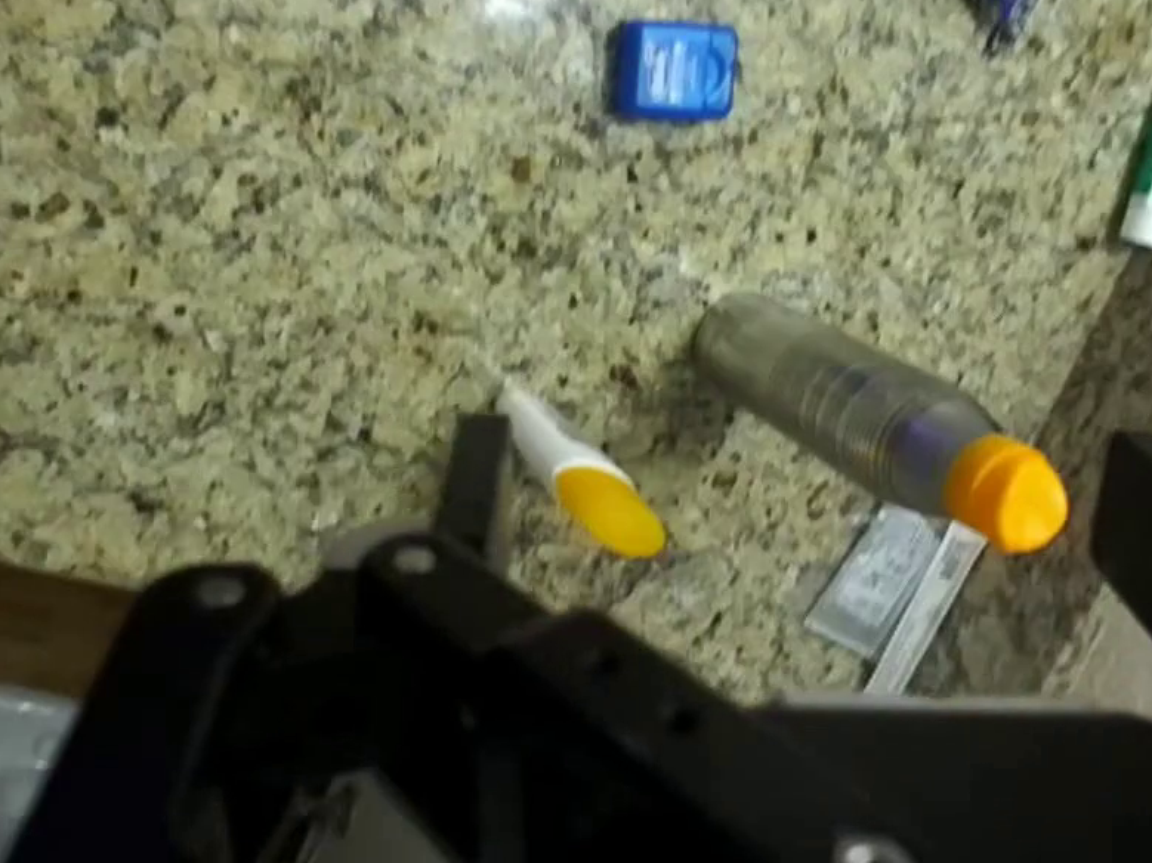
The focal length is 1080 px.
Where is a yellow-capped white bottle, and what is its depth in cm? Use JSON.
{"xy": [574, 467], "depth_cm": 40.1}
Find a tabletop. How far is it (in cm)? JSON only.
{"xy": [185, 315], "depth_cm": 42.1}
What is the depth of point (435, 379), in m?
0.465
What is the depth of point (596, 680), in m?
0.089
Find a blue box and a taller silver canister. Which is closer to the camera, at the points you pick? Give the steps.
Blue box: at (673, 70), depth ≈ 45.1 cm
Taller silver canister: at (879, 427), depth ≈ 39.0 cm
Depths: 39.0 < 45.1
Closer: taller silver canister
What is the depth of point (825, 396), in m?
0.416
